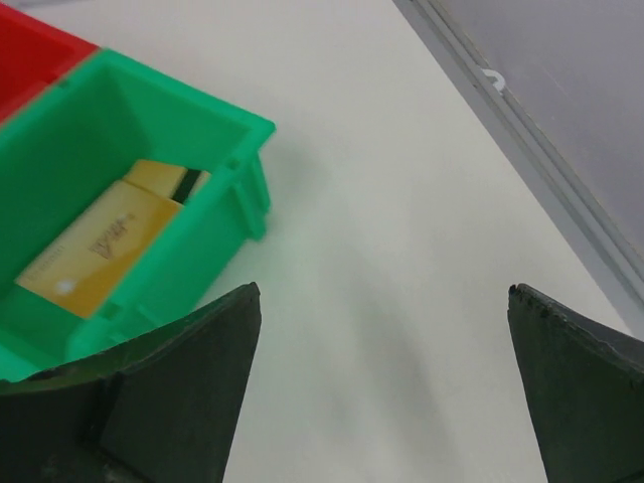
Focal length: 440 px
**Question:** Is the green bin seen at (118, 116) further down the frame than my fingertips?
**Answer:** no

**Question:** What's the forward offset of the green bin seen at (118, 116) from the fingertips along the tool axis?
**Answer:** ~15 cm

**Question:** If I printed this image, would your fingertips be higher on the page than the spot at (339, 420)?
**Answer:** yes

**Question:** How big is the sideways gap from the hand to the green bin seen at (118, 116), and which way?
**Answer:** left: 17 cm

